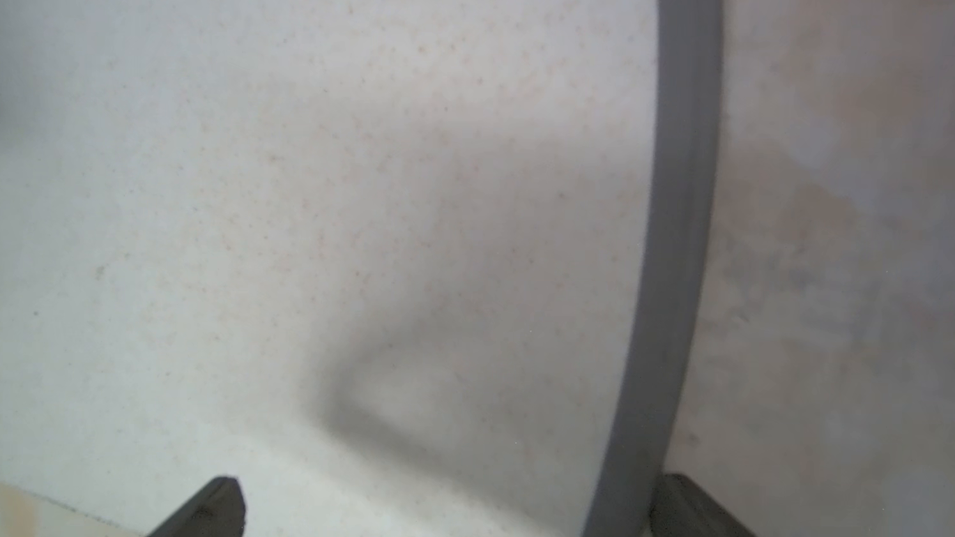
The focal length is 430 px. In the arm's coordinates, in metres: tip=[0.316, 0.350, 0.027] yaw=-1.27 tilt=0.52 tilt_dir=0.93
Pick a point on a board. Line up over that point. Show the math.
Board: at (303, 98)
Going straight down, the gripper lands at: (462, 449)
Offset right in the picture ≈ -0.039 m
Offset up in the picture ≈ 0.080 m
Picture right, in the arm's axes = (cos(yaw), sin(yaw)) = (cos(-1.27), sin(-1.27)) = (0.296, -0.955)
Picture up, in the arm's axes = (-sin(yaw), cos(yaw)) = (0.955, 0.296)
Move = offset right · picture right + offset up · picture up = -0.039 · (0.296, -0.955) + 0.080 · (0.955, 0.296) = (0.065, 0.061) m
Target = tip + move = (0.316, 0.350) + (0.065, 0.061) = (0.381, 0.411) m
Length of the move = √(0.065² + 0.061²) = 0.089 m
Lined up before moving (within 0.02 m)? 0.089 ≥ 0.02, so no
